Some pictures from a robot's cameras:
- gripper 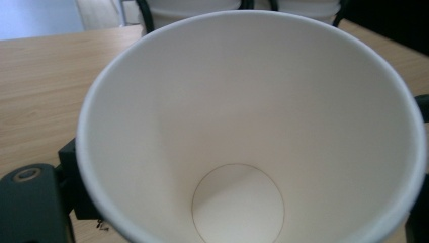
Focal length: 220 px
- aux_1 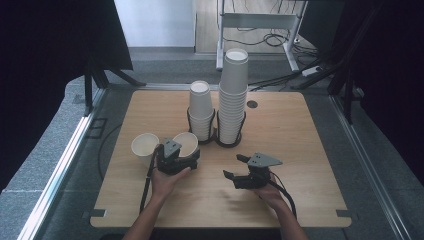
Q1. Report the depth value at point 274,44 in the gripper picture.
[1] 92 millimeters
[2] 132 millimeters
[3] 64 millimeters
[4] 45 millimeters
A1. 1

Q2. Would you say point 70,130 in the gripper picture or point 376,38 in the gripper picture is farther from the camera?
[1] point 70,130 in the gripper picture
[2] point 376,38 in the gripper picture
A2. 2

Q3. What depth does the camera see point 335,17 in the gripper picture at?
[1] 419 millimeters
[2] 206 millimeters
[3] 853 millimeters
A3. 2

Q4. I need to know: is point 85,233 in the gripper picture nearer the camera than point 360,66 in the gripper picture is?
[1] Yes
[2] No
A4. 2

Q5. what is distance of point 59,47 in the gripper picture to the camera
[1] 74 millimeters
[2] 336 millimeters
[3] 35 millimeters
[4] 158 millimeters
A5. 2

